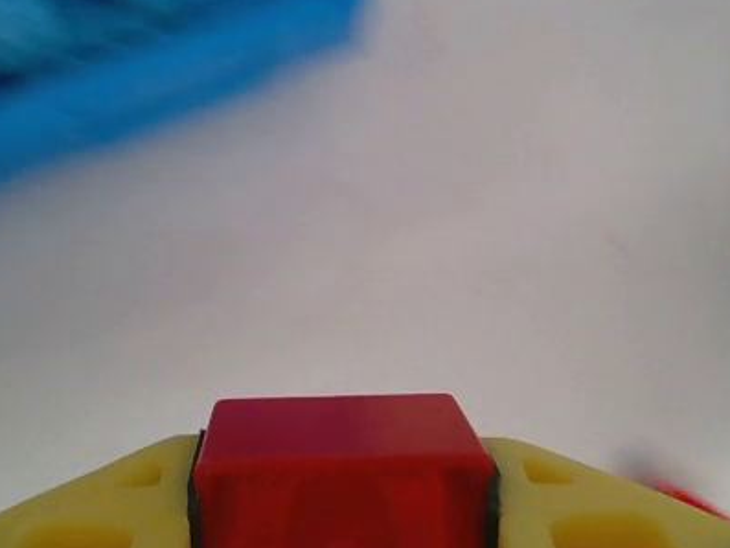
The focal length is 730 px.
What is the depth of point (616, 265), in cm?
29.5
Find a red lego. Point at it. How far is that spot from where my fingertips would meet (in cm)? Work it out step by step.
Where the fingertips would meet: pixel (347, 479), depth ≈ 9.4 cm
Red lego: pixel (344, 523), depth ≈ 6.9 cm
Ahead = object depth − fingertip depth = 6.9 − 9.4 = -2.5 cm
Right of the fingertips ≈ -0.1 cm
Down from the fingertips ≈ -0.5 cm
Straight-line distance = √(ahead² + right² + down²) = √((-2.5)² + (-0.1)² + (-0.5)²) = 2.6 cm
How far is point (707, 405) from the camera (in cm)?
27.8
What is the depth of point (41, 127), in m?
0.230
